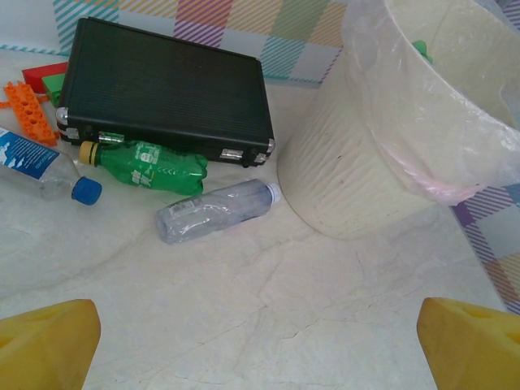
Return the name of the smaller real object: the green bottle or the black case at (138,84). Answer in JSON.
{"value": "green bottle"}
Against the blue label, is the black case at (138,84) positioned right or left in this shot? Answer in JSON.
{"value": "right"}
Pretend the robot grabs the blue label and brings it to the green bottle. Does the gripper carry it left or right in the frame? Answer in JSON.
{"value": "right"}
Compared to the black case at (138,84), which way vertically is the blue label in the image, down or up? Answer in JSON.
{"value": "down"}
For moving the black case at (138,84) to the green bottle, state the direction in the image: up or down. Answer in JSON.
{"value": "down"}
